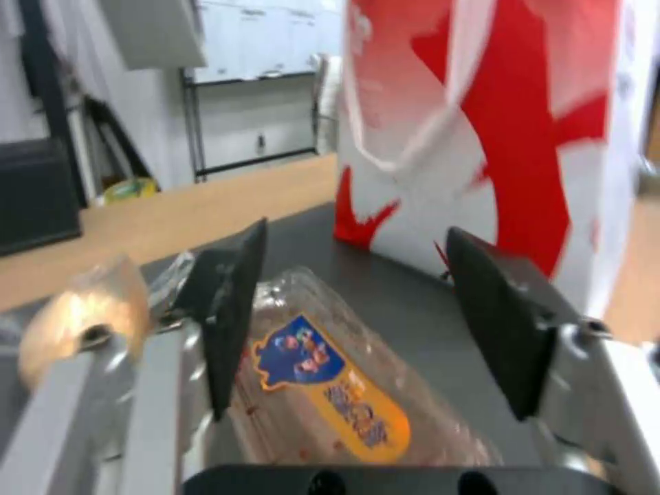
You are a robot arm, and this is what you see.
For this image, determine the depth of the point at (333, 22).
324.6cm

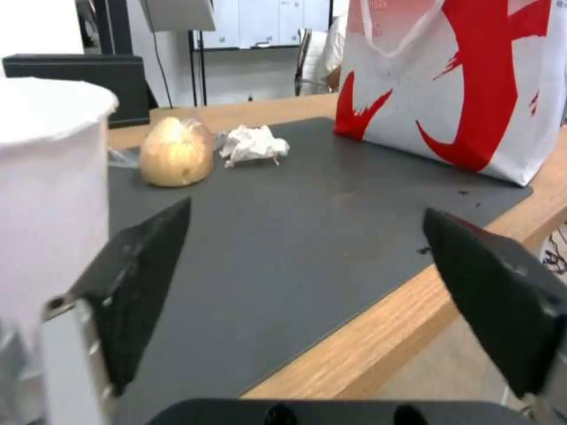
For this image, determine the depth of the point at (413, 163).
40.8cm

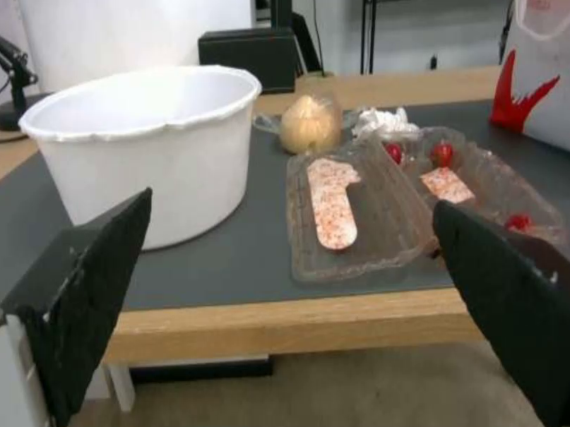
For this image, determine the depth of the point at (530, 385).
8.6cm

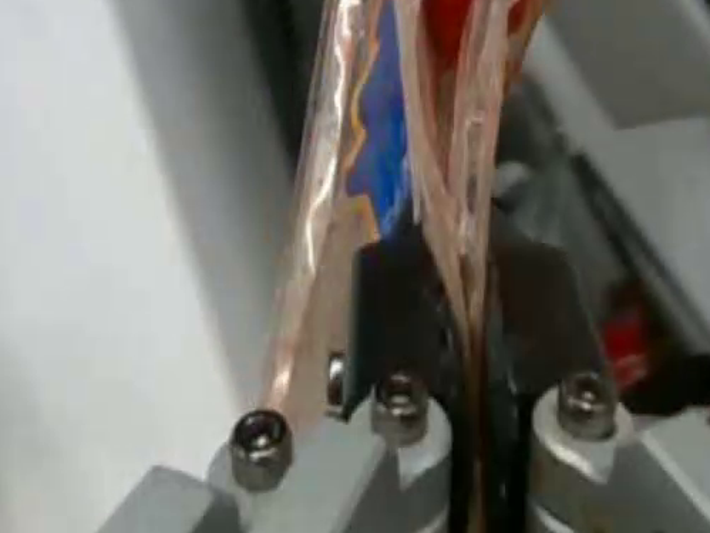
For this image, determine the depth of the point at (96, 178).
70.9cm

